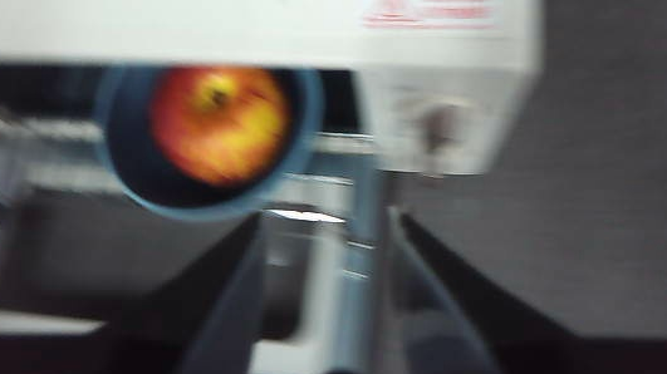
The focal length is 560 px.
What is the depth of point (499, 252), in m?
0.390
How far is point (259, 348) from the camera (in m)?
0.347
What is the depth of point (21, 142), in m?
0.417
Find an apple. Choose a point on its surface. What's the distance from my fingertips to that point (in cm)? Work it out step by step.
Where the fingertips would meet: at (332, 226), depth ≈ 13.4 cm
Apple: at (220, 123), depth ≈ 28.8 cm
Forward = object depth - fingertip depth = 28.8 - 13.4 = 15.4 cm
Right of the fingertips ≈ -5.7 cm
Down from the fingertips ≈ -2.3 cm
Total distance = √(forward² + right² + down²) = √(15.4² + (-5.7)² + (-2.3)²) = 16.6 cm
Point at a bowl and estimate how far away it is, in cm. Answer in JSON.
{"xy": [119, 147], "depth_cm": 30.3}
